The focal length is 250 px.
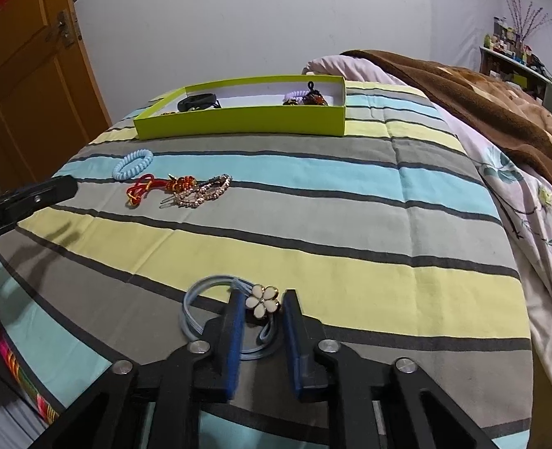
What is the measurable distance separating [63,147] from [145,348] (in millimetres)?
1311

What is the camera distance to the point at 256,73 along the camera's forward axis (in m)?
1.201

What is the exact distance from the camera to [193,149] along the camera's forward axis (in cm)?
26.1

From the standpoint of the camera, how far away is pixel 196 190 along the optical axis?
20.5 cm

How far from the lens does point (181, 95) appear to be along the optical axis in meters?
0.385

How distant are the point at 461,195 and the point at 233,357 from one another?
20.8 centimetres

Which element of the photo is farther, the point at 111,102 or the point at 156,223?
the point at 111,102

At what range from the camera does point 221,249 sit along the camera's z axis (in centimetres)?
15.8

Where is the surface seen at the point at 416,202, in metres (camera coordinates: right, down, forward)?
(0.106, -0.017, 0.171)

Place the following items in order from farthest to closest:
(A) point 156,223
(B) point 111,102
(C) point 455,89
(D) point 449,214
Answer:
(B) point 111,102 > (C) point 455,89 > (A) point 156,223 > (D) point 449,214

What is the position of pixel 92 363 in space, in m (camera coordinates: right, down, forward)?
(-0.104, 0.079, 0.101)

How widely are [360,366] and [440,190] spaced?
6.77 inches

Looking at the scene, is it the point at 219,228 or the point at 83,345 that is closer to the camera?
the point at 83,345

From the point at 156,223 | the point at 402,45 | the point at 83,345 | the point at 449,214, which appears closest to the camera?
the point at 83,345

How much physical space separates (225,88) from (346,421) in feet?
1.460

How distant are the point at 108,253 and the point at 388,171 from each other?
238 millimetres

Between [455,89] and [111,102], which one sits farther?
[111,102]

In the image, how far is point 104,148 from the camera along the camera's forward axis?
1.025 feet

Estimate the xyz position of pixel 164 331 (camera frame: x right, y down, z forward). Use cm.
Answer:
(-5.9, 5.7, 11.9)

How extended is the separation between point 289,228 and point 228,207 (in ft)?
0.167

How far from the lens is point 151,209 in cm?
19.6

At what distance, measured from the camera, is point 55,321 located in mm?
119

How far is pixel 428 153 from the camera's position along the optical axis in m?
0.213
